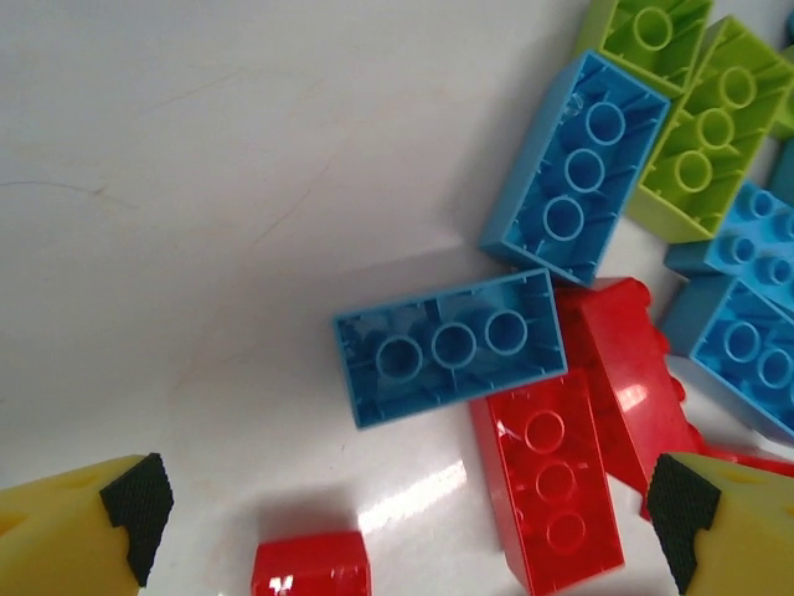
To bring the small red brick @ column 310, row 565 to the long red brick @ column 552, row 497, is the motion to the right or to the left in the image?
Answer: right
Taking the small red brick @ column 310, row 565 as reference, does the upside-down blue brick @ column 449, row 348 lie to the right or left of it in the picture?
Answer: right
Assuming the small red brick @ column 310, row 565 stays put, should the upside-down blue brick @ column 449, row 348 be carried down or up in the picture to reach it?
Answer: down
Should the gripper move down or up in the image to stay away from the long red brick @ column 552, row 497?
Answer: up
